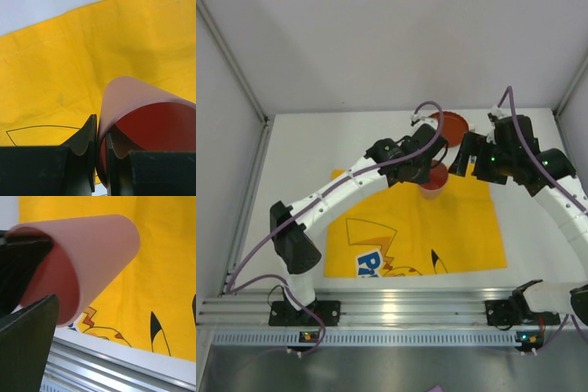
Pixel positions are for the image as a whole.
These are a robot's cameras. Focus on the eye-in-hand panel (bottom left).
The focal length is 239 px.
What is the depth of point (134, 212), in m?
0.41
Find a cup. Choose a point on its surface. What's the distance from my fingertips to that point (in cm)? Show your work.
Where the fingertips would meet: at (124, 297), depth ≈ 14.9 cm
Cup: at (83, 260), depth ≈ 17.2 cm
Forward = object depth - fingertip depth = 17.2 - 14.9 = 2.3 cm
Right of the fingertips ≈ -3.1 cm
Down from the fingertips ≈ -2.4 cm
Straight-line distance = sqrt(forward^2 + right^2 + down^2) = sqrt(2.3^2 + (-3.1)^2 + (-2.4)^2) = 4.5 cm
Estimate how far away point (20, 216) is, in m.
0.54
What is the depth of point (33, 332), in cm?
11.0
